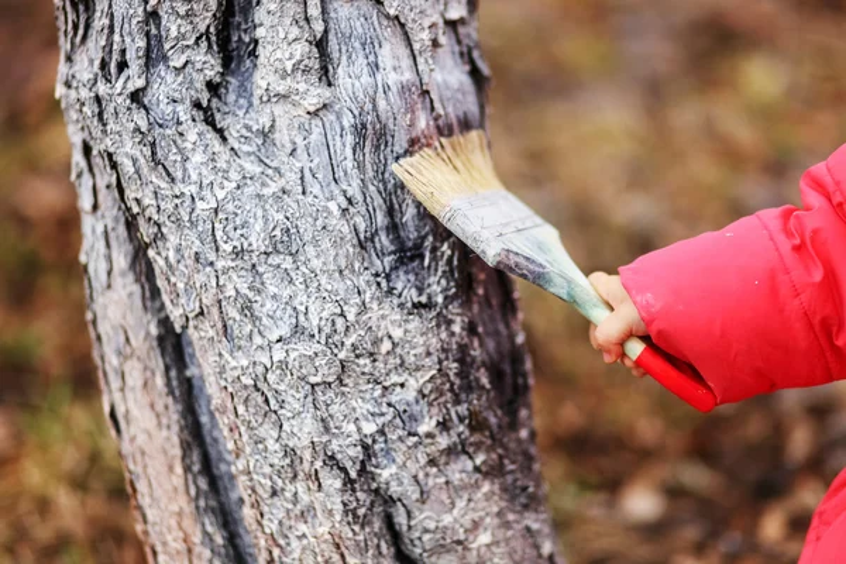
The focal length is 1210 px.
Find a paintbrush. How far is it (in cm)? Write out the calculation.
Location: (520, 243)
Edges: (419, 152), (709, 409)
Span in pixels = √((709 − 419)² + (409 − 152)²) = 387 px
True span ≈ 21.7 cm
Depth = focal length × true span ÷ span in pixels = 1210 × 21.7 ÷ 387 = 67.8 cm
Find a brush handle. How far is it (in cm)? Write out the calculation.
Location: (649, 354)
Edges: (570, 286), (712, 408)
Span in pixels = √((712 − 570)² + (408 − 286)²) = 187 px
True span ≈ 10.4 cm
Depth = focal length × true span ÷ span in pixels = 1210 × 10.4 ÷ 187 = 67.3 cm
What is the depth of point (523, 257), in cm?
66.6
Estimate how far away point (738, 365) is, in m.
0.663
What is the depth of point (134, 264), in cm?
72.9
